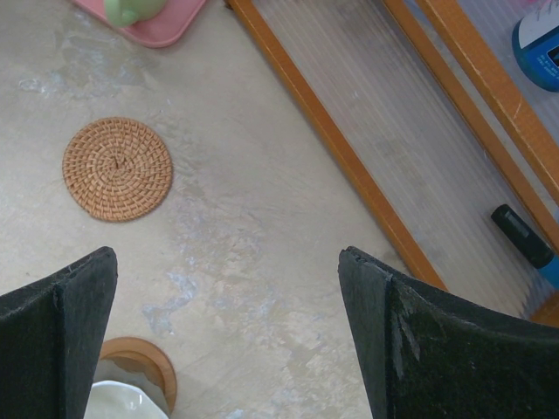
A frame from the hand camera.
fingers to the tan coaster at [117, 166] how far
In m, please. Reply in plain English.
Answer:
Something like 0.236 m.
The pink tray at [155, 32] sits on which side of the fingers, left or right? Reply in plain English.
Answer:
My answer: left.
How far ahead along the tool axis is the pink tray from the TCP, in m? Reply in plain English.
Answer:
The pink tray is 0.299 m ahead.
